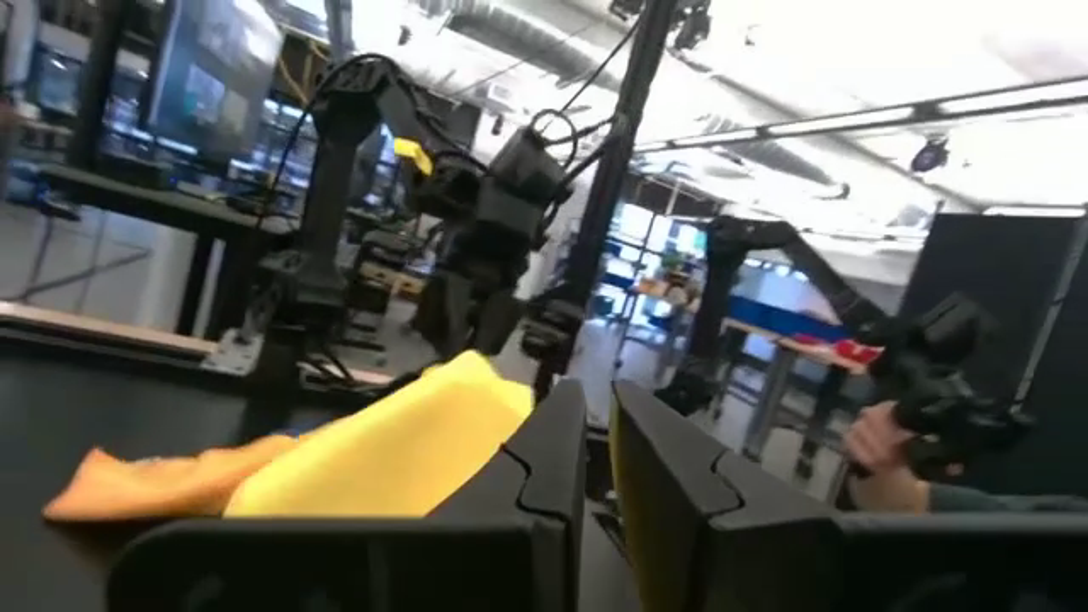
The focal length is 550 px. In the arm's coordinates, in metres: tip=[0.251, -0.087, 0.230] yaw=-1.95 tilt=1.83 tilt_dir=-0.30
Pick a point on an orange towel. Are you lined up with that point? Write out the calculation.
Orange towel: pixel (167, 487)
Where the gripper would land if lowered vertically: below the image
Offset right in the image ≈ -0.230 m
Offset up in the image ≈ 0.265 m
Image right, in the arm's axes = (cos(yaw), sin(yaw)) = (cos(-1.95), sin(-1.95)) = (-0.370, -0.929)
Image up, in the arm's axes = (-sin(yaw), cos(yaw)) = (0.929, -0.370)
Move = offset right * image right + offset up * image up = -0.230 * (-0.370, -0.929) + 0.265 * (0.929, -0.370) = (0.331, 0.116) m
Target = tip + move = (0.251, -0.087) + (0.331, 0.116) = (0.582, 0.029) m
Distance to move = sqrt(0.331^2 + 0.116^2) = 0.351 m
Lined up (within 0.02 m)? 0.351 >= 0.02, so no
